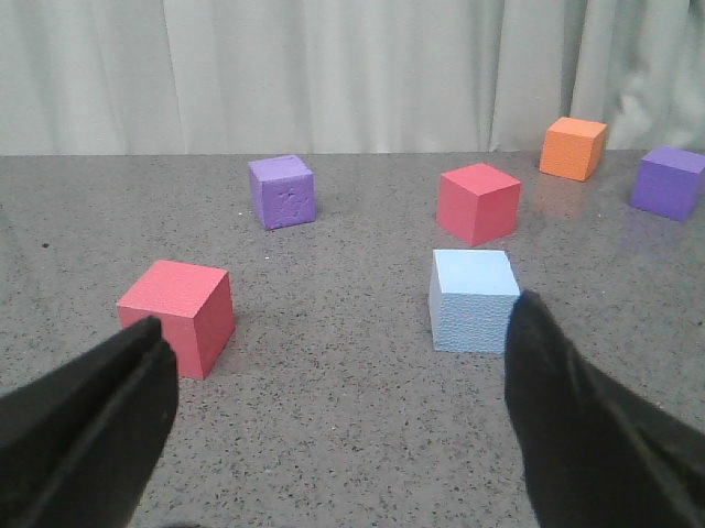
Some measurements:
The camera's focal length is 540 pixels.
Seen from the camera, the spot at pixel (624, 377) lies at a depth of 0.410m.
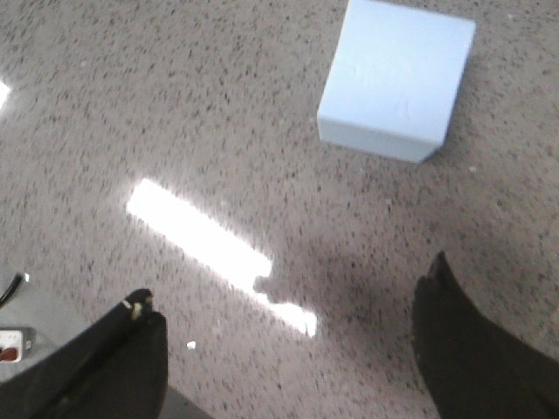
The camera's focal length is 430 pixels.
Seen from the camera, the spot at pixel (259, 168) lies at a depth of 0.265m.
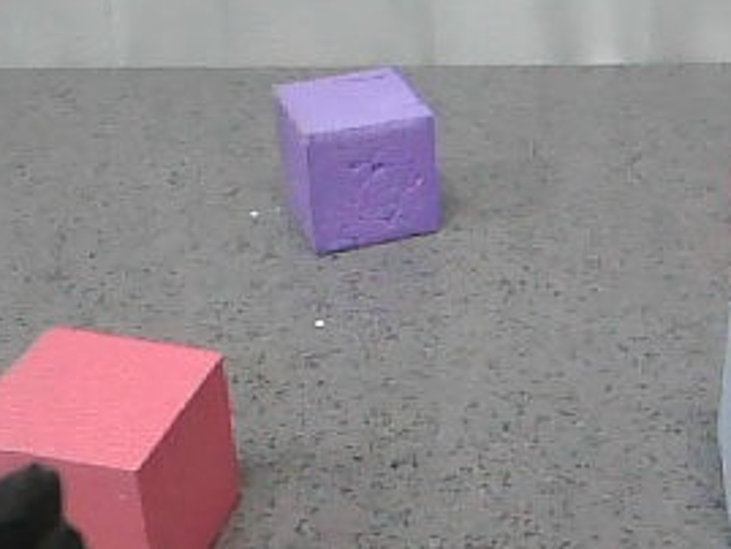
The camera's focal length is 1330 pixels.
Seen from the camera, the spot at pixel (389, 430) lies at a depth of 0.493m.
